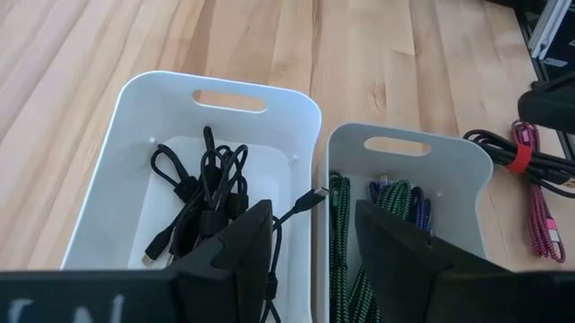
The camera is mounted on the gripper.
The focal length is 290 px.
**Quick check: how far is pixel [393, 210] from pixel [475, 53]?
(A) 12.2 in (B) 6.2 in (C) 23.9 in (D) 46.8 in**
(A)

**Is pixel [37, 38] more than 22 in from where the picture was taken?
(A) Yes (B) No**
(B)

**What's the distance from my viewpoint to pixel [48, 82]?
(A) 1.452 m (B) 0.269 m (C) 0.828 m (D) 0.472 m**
(B)

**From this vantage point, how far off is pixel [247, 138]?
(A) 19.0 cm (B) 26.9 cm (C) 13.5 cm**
(B)

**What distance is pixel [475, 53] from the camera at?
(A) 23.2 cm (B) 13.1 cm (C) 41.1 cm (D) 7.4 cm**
(C)

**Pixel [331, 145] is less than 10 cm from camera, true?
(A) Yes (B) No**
(B)

